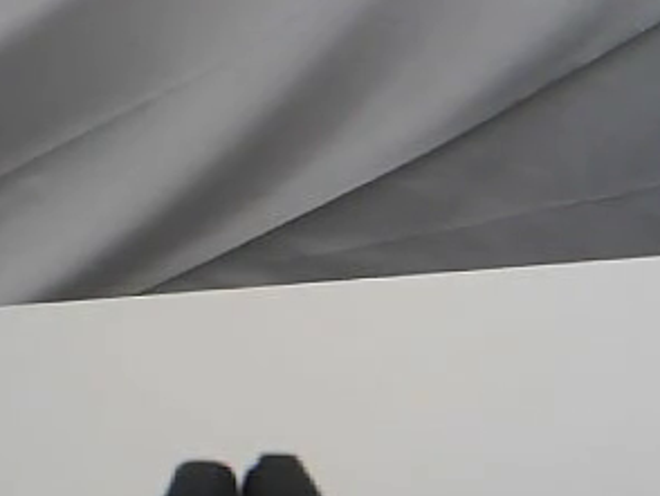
camera to the point at (364, 214) distance pls
Answer in a sentence.
The depth is 1200mm.
Which one is closer to the lens, the point at (398, 340) or the point at (510, 12), in this image? Tell me briefly.
Should be the point at (398, 340).
In this image, which is closer: the point at (14, 443) or the point at (133, 198)? Answer in a sentence.
The point at (14, 443) is closer to the camera.
I need to know: is the point at (468, 432) nearer the camera than the point at (342, 214) is? (Y/N)
Y
Please determine how far apart the point at (364, 214) and the point at (342, 214) are. Tell me briefly.
Close to 24mm.
Kindly provide the distance between the point at (468, 432) and the point at (14, 443). Answer in a sentence.
They're about 220mm apart.
